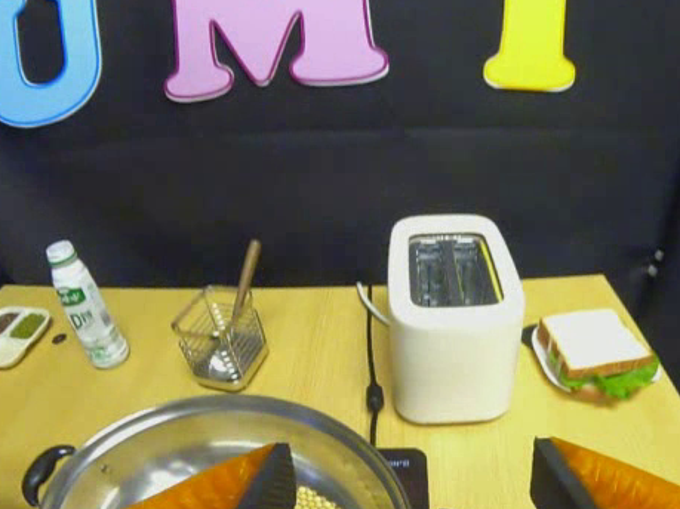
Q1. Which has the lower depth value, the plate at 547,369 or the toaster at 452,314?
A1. the toaster

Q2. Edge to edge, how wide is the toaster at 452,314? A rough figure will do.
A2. roughly 13 cm

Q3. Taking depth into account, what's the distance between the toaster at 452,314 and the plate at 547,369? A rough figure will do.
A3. roughly 21 cm

